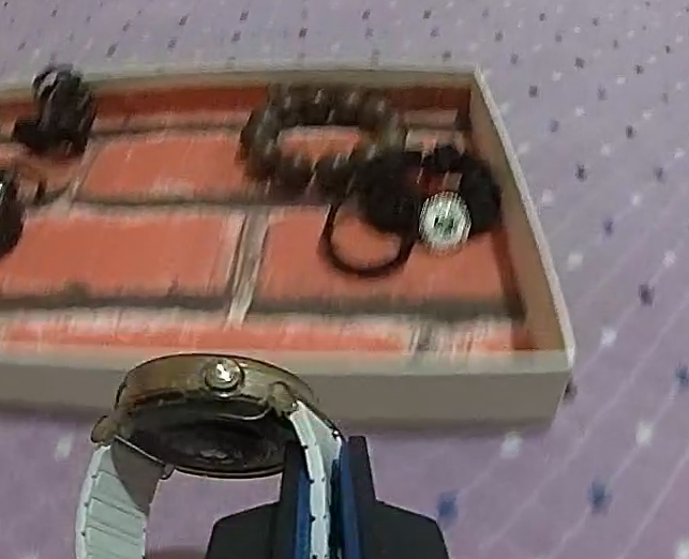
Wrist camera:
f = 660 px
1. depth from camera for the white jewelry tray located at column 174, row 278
The camera is separated from the white jewelry tray located at column 174, row 278 by 29.0 centimetres.
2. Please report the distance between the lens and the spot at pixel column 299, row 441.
The range from the camera to the spot at pixel column 299, row 441 is 11.6 centimetres.
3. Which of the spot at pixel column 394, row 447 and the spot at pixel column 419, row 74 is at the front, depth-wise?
Of the spot at pixel column 394, row 447 and the spot at pixel column 419, row 74, nearest the camera position is the spot at pixel column 394, row 447.
